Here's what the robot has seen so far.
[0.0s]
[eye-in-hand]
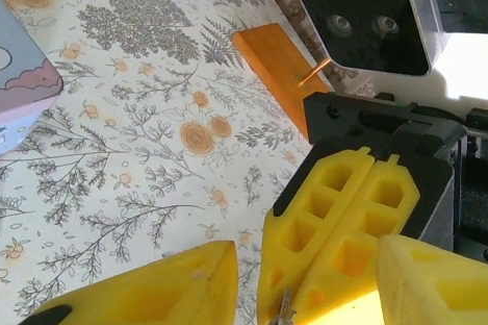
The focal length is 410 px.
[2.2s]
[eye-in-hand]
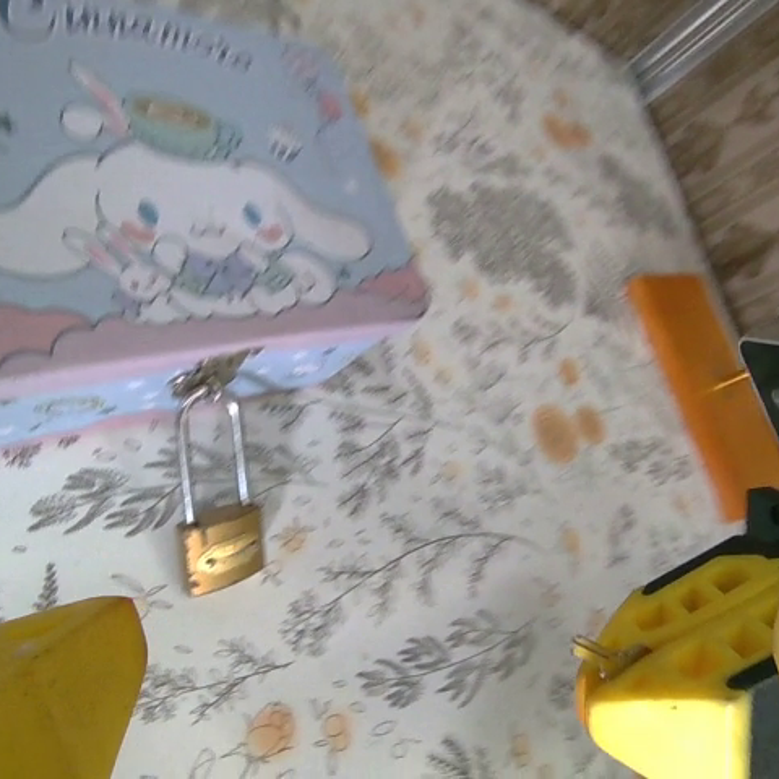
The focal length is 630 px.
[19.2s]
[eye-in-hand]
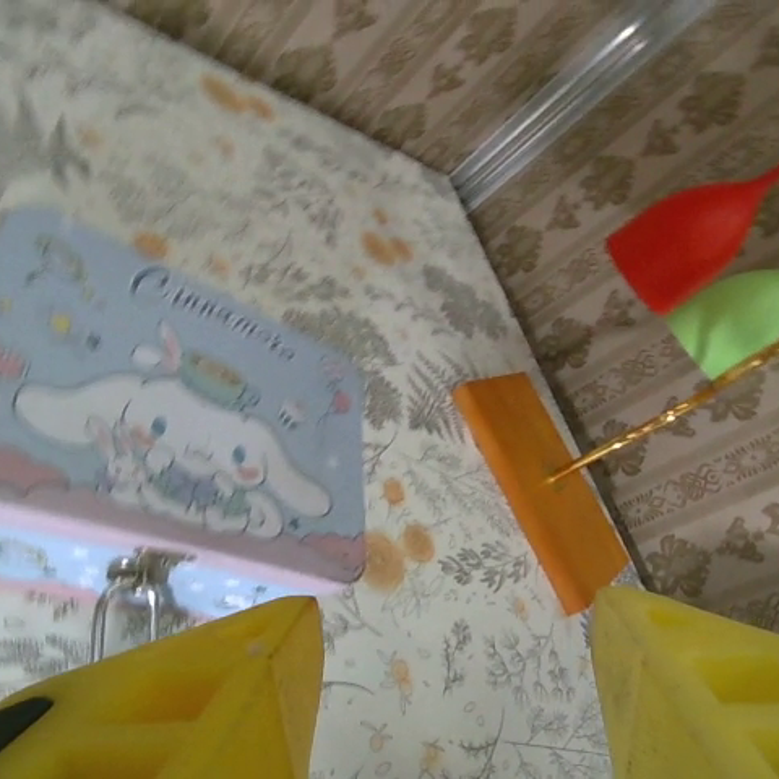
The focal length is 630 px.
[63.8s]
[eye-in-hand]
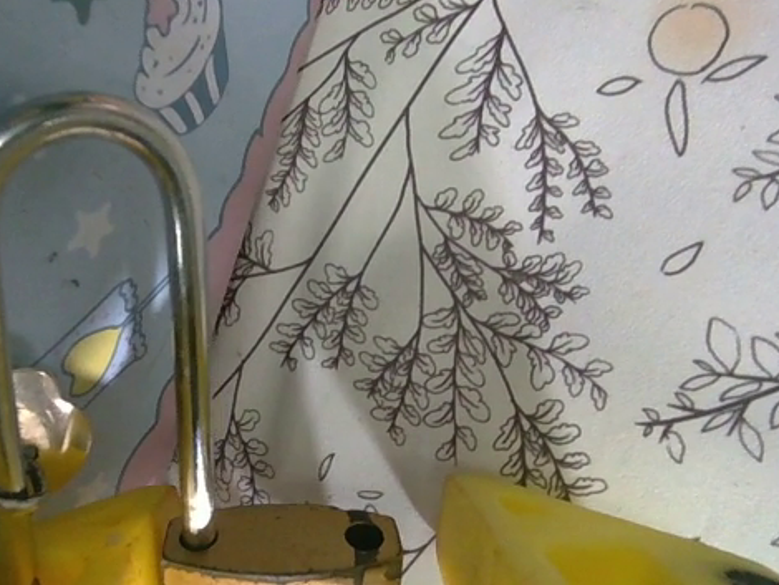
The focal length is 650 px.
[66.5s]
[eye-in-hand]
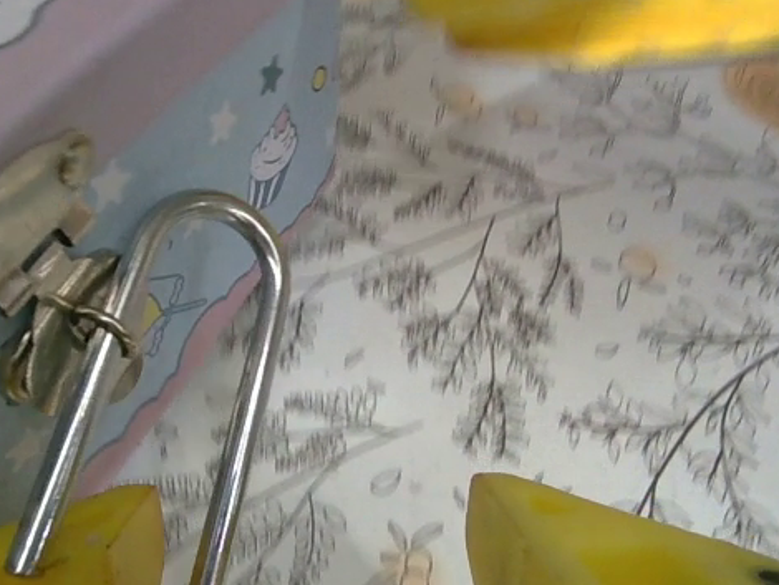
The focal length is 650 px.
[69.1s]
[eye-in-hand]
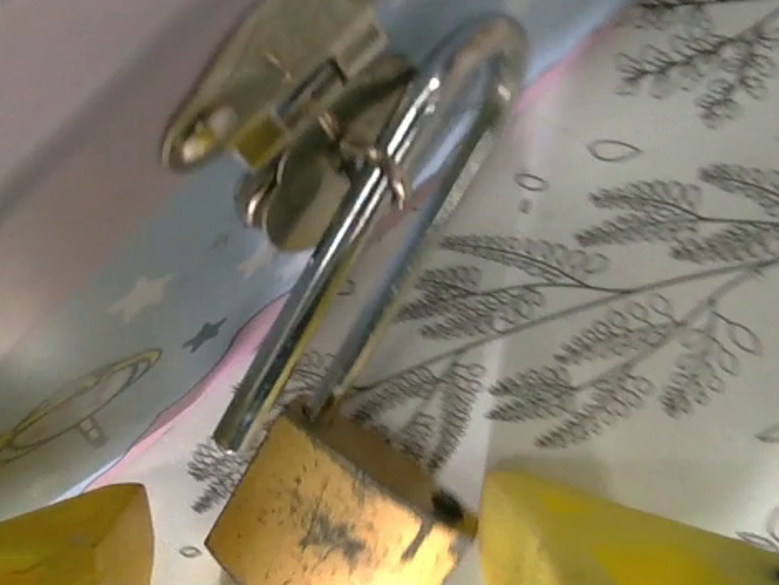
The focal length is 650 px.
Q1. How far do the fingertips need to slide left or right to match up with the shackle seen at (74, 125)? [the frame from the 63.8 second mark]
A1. 2.4 centimeters to the left

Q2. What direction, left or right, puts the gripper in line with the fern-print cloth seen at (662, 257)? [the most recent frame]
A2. Right

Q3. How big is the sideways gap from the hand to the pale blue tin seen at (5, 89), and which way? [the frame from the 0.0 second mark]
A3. 17.4 centimeters to the left

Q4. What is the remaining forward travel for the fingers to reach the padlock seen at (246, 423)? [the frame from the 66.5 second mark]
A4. 0.9 centimeters

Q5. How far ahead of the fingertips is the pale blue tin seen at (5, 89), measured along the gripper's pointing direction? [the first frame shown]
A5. 14.5 centimeters

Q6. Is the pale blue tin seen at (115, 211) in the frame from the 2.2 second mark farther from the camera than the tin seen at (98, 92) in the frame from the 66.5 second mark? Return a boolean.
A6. True

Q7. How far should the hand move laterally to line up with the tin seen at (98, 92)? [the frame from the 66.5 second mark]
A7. 2.4 centimeters to the left

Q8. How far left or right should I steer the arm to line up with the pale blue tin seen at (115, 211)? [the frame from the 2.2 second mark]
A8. 9.7 centimeters to the left

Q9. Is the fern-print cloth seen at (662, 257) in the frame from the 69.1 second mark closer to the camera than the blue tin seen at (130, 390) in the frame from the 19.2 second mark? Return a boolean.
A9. True

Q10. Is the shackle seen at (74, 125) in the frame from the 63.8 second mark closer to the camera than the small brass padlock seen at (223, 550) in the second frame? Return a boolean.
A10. True

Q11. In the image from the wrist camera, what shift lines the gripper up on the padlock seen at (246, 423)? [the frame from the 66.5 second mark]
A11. 1.0 centimeters to the left and 0.9 centimeters up

